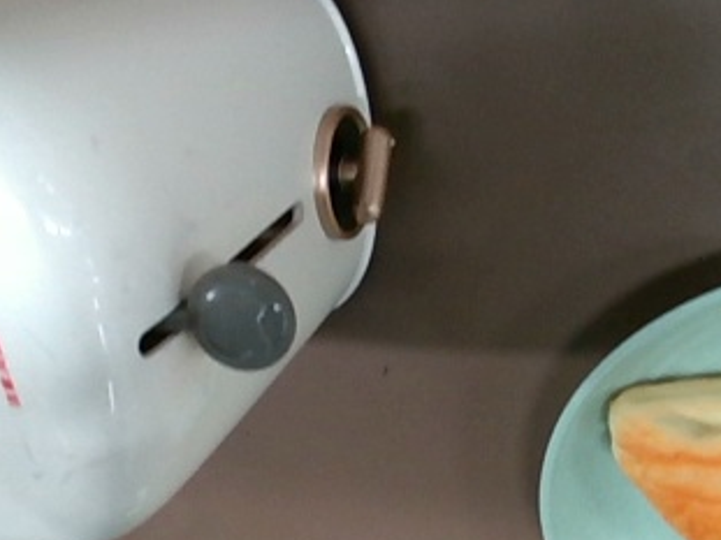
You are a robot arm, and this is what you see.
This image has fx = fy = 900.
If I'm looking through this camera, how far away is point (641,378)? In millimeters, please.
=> The distance from the camera to point (641,378) is 307 millimeters.
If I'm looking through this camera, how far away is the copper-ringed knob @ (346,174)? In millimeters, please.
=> The distance from the camera to the copper-ringed knob @ (346,174) is 269 millimeters.
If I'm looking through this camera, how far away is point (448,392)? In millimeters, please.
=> The distance from the camera to point (448,392) is 344 millimeters.
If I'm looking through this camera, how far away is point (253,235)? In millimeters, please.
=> The distance from the camera to point (253,235) is 222 millimeters.
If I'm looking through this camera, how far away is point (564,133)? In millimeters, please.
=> The distance from the camera to point (564,133) is 289 millimeters.
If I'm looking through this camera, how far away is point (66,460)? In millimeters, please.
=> The distance from the camera to point (66,460) is 188 millimeters.
